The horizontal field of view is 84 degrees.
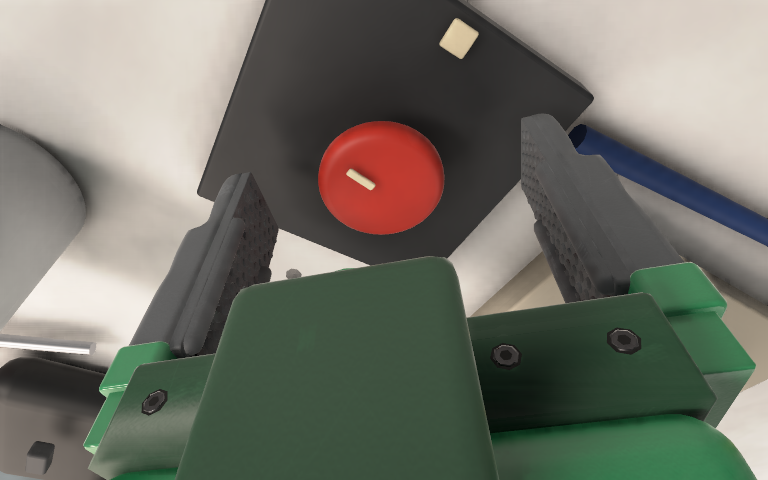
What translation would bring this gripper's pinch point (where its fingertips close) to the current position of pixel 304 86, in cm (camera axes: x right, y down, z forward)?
(-3.1, -3.4, 0.0)

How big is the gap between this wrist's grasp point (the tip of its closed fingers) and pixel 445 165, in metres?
0.034

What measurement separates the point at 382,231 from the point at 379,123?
4.3 centimetres

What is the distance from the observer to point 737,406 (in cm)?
34.5

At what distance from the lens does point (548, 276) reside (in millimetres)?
219

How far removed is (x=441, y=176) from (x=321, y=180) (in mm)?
43

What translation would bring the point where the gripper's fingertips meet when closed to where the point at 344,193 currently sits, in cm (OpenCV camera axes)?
(-1.6, 0.6, -0.3)

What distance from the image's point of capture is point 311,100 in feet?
0.524

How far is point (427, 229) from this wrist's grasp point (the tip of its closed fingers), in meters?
0.052

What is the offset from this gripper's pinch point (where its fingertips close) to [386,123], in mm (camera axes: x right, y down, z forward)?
(-1, -16, -15)

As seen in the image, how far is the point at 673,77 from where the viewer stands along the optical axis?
17.0cm

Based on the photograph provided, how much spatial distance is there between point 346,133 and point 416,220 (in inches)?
1.67

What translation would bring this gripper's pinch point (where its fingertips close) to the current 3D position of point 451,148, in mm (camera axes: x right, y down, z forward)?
(26, -15, 17)

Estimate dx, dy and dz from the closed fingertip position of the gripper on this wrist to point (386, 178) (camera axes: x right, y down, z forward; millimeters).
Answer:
(-1, 1, -7)

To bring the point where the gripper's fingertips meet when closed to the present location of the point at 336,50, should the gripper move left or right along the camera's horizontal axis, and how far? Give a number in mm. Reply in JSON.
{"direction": "left", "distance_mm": 18}

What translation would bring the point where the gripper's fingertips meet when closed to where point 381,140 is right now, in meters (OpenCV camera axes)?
(-0.002, -0.010, -0.017)

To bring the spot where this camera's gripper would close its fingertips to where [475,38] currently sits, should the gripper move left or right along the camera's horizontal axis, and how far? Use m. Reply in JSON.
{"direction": "right", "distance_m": 0.029}

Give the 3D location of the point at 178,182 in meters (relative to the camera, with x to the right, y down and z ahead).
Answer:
(-0.096, -0.027, 0.199)

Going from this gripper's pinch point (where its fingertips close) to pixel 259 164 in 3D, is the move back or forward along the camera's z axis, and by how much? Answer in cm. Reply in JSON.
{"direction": "forward", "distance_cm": 2.1}

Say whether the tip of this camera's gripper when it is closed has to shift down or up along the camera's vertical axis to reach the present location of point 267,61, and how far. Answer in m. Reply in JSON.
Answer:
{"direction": "up", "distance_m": 0.040}
